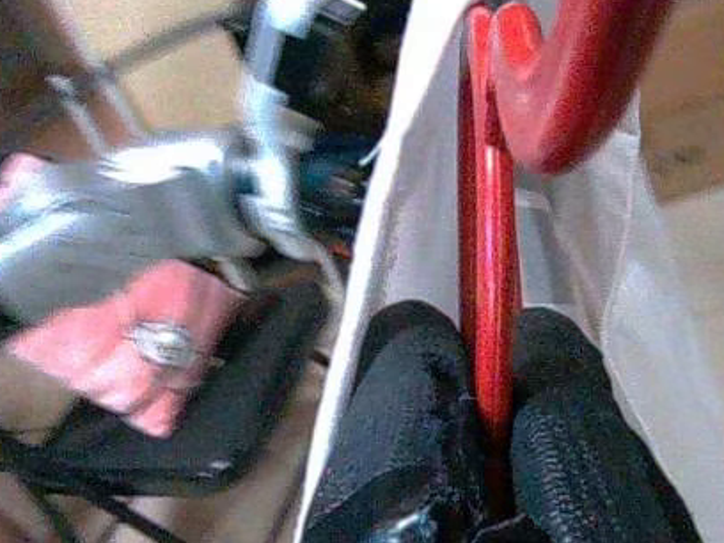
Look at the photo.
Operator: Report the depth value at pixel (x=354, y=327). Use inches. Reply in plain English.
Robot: Its depth is about 3.9 inches.
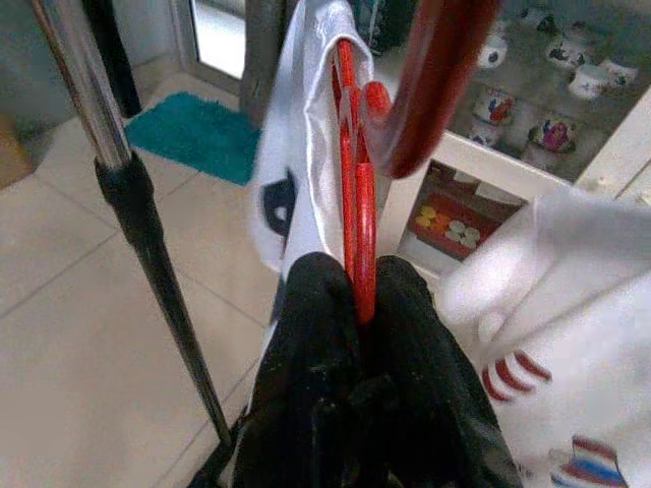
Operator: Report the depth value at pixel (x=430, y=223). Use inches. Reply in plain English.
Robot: Its depth is about 36.4 inches.
